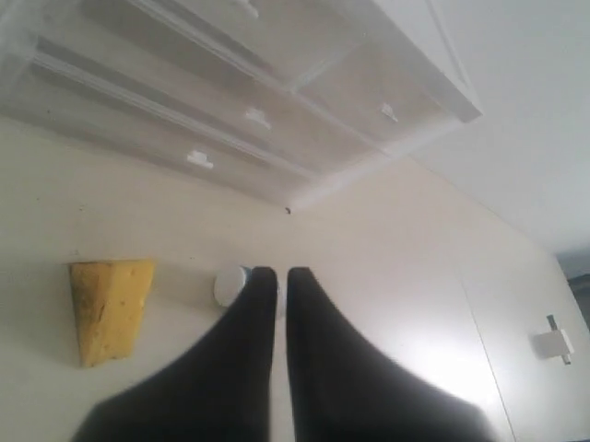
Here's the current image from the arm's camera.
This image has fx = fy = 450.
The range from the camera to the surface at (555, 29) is 0.675 m.
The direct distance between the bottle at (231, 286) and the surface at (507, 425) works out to 0.603 m.
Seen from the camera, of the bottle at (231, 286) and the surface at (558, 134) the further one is the surface at (558, 134).
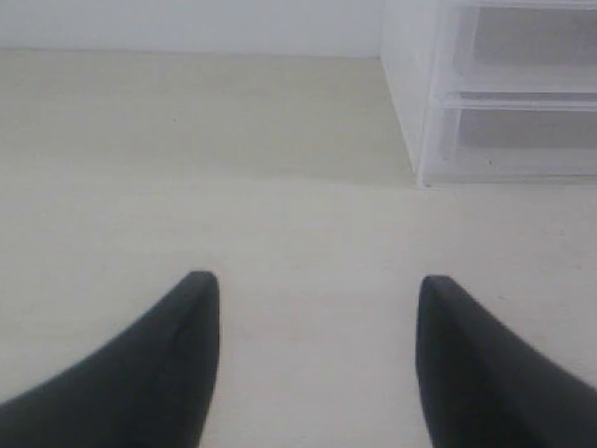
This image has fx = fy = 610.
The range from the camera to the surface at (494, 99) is 0.438 m.
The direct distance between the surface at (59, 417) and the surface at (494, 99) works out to 0.422 m.
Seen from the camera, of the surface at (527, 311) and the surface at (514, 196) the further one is the surface at (514, 196).
